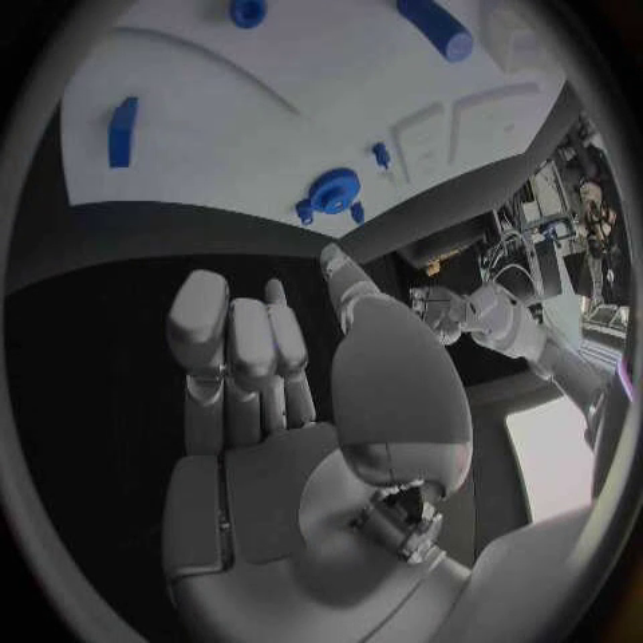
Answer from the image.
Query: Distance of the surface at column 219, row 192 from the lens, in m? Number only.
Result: 0.134
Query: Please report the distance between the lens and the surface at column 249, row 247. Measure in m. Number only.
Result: 0.273
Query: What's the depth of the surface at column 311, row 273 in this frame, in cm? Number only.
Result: 101.9
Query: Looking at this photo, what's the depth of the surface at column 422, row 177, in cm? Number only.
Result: 19.5
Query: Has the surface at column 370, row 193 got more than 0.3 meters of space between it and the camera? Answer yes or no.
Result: No.
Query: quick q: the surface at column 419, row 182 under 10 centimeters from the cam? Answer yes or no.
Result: No.
